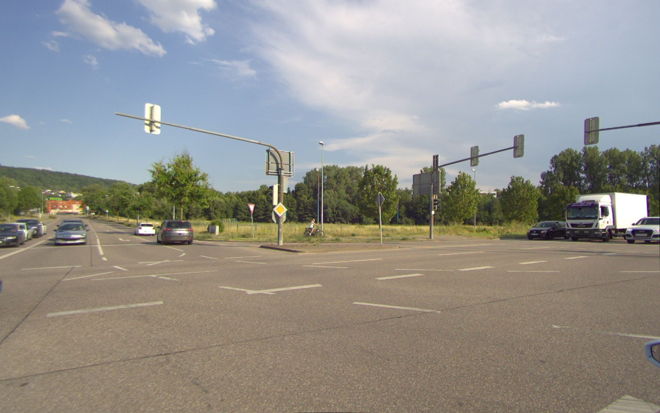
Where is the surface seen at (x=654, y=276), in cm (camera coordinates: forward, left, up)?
(781, -743, -149)

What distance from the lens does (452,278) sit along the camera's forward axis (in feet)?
24.7

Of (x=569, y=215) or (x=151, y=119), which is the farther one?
(x=569, y=215)

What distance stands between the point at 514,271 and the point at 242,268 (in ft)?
23.5

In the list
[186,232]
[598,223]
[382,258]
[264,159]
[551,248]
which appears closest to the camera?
[382,258]

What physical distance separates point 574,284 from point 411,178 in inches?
889

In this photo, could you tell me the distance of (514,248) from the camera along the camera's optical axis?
15.5 m

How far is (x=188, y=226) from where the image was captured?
70.3ft

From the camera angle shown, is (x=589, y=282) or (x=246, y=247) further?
(x=246, y=247)

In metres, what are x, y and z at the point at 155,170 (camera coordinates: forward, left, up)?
(36.67, 19.21, 3.98)

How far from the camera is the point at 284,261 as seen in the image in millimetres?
10896

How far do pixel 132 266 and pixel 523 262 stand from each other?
1182 cm

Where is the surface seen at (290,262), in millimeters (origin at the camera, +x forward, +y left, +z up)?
(10962, 1341, -1649)

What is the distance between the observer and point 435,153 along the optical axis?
87.5ft

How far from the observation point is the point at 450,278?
24.8ft

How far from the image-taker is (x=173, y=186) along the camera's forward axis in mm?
36920

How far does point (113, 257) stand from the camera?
41.2 ft

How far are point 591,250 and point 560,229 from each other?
12200mm

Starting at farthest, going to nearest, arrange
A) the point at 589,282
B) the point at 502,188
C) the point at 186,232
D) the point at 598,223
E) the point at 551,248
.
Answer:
the point at 502,188 > the point at 598,223 > the point at 186,232 > the point at 551,248 > the point at 589,282

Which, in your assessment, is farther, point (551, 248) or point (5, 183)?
point (5, 183)

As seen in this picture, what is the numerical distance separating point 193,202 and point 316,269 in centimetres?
3681

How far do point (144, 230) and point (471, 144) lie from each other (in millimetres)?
32911

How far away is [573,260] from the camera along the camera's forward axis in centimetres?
1077
